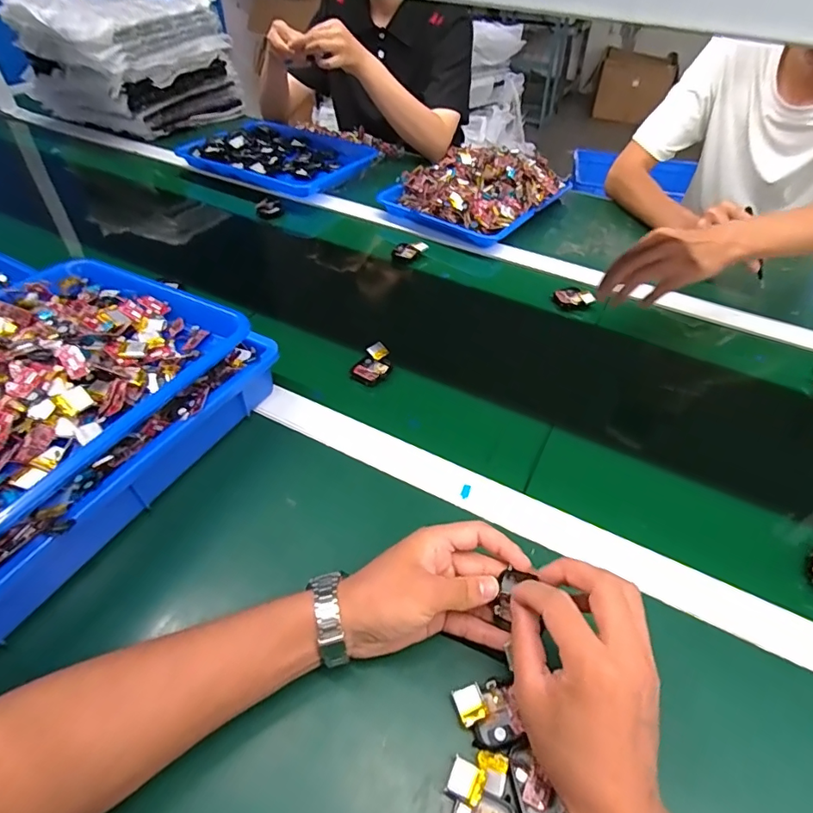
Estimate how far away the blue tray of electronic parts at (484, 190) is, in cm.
89.0
